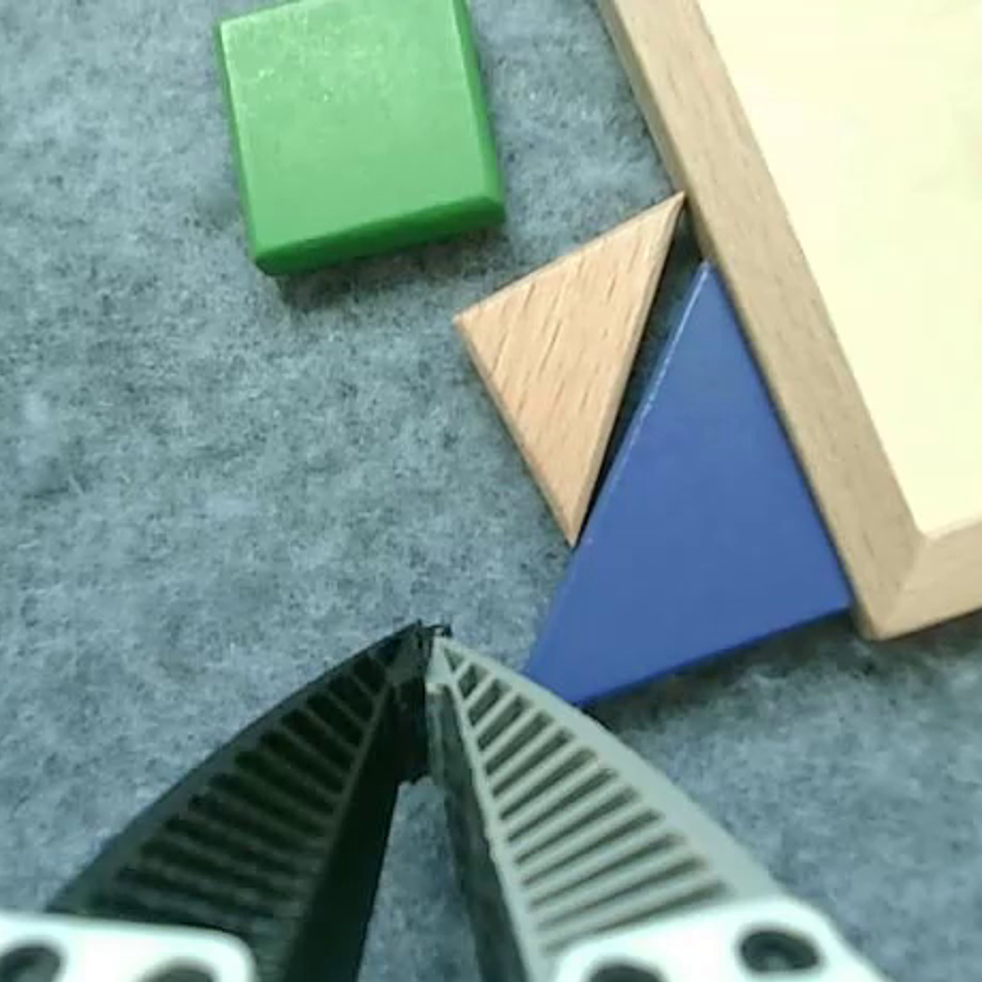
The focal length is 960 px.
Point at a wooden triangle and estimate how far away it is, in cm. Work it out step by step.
Position in the image: (579, 355)
Edge pixels: (457, 315), (630, 369)
Size in pixels = sqrt((630 - 457)**2 + (369 - 315)**2) = 181 px
Physical size ~ 2.4 cm
Depth = focal length * physical size / size in pixels = 960 * 2.4 / 181 = 12.7 cm
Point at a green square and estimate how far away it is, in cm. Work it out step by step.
Position in the image: (359, 124)
Edge pixels: (231, 147), (488, 104)
Size in pixels = sqrt((488 - 231)**2 + (147 - 104)**2) = 261 px
Physical size ~ 3.5 cm
Depth = focal length * physical size / size in pixels = 960 * 3.5 / 261 = 12.9 cm
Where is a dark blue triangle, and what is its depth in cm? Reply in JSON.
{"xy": [699, 515], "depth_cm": 12.0}
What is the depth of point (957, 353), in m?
0.12
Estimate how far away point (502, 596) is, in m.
0.13
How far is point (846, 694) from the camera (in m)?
0.13
